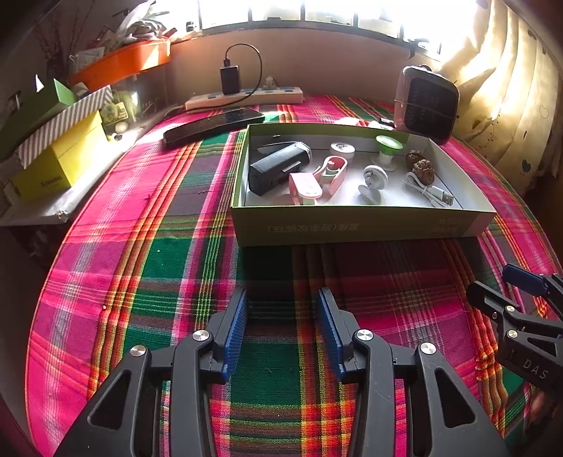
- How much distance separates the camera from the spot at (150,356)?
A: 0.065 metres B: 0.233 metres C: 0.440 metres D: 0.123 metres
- A
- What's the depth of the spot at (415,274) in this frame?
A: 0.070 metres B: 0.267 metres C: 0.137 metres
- C
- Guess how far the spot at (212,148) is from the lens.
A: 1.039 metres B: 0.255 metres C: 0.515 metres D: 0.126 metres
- B
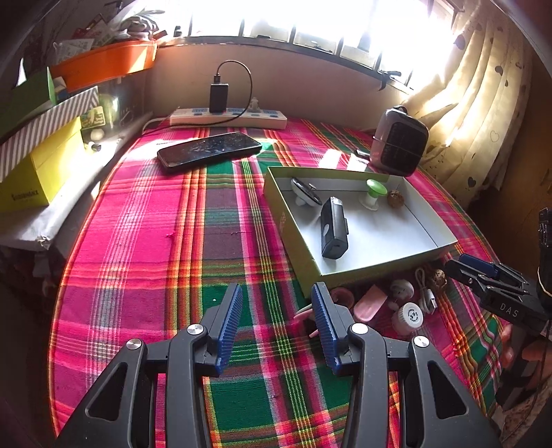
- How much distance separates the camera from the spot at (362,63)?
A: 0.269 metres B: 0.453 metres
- B
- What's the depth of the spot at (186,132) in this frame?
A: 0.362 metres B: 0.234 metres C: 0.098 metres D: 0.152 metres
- A
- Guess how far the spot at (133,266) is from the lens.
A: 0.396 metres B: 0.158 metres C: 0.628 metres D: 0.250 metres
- B
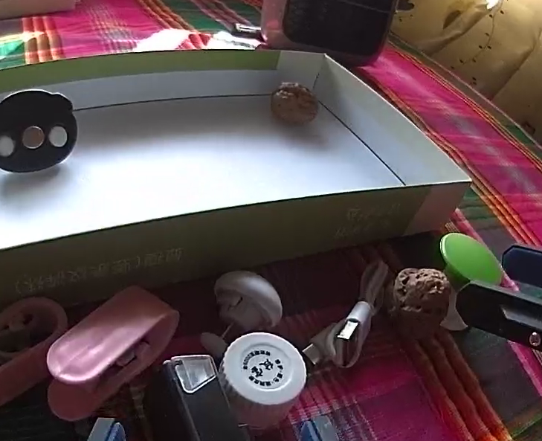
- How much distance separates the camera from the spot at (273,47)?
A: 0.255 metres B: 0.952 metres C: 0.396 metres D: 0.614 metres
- C
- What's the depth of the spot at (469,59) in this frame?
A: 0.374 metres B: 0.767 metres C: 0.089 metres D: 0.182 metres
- B
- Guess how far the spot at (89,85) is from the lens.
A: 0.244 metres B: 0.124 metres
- A
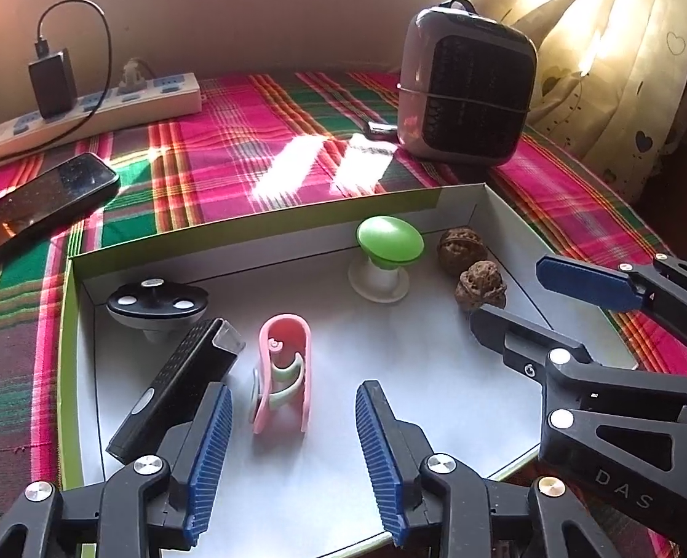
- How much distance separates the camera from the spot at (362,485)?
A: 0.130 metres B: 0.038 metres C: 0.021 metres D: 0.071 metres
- A
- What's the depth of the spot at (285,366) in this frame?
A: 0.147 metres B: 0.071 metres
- A
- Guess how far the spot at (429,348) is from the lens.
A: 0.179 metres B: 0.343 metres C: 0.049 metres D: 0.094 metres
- A
